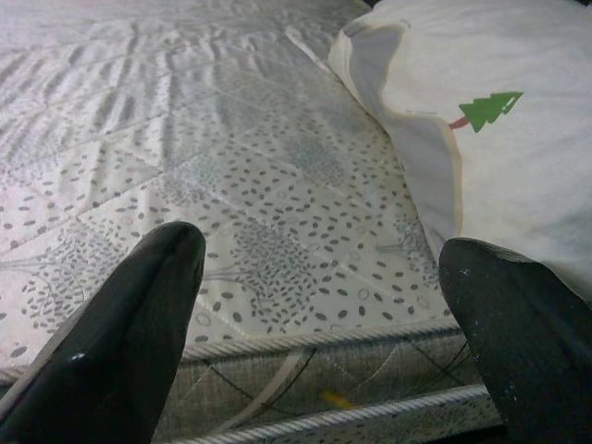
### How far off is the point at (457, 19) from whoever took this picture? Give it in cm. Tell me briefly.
40.2cm.

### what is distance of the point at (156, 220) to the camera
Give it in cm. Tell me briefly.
Depth: 33.0cm.

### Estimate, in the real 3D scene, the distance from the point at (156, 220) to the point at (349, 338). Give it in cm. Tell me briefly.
Best guess: 19.2cm.

